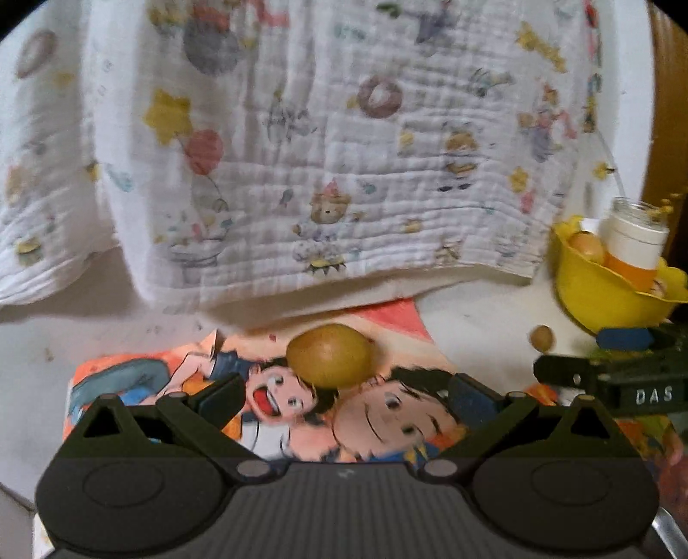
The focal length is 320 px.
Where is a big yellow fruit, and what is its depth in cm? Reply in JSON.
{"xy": [330, 356], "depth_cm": 24.3}
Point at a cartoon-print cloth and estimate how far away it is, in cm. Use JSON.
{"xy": [256, 148], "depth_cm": 17.9}
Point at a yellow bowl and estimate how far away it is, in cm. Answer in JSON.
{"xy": [596, 296], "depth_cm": 27.5}
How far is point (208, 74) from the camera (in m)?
0.14
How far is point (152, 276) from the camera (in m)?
0.17
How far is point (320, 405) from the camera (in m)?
0.25
